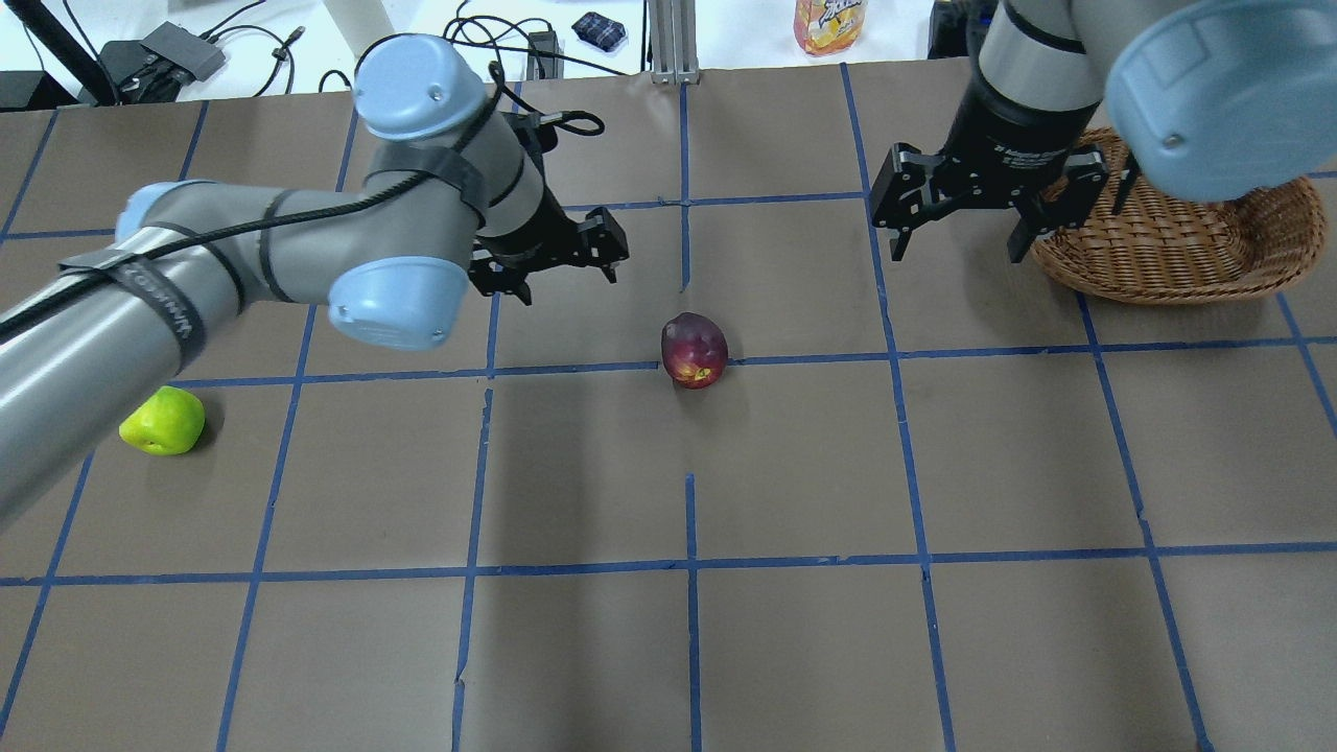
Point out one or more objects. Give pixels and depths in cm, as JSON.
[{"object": "yellow juice bottle", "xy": [821, 27], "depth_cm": 114.1}, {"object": "aluminium frame post", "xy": [674, 56], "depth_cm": 102.5}]
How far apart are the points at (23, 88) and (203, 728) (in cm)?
108.9
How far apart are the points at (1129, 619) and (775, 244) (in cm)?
57.1
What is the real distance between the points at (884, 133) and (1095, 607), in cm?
64.5
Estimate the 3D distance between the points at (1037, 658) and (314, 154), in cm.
111.2
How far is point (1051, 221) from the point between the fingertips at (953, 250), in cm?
7.2
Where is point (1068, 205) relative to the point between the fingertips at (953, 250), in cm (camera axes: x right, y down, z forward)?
6.3, -2.4, -5.2
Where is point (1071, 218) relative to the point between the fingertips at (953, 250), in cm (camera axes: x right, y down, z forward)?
6.1, -1.2, -6.0
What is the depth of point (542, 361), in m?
0.90
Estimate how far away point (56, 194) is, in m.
1.05
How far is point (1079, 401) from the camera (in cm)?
83.6
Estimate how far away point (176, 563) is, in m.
0.82
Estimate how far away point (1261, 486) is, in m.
0.79
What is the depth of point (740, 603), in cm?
76.7
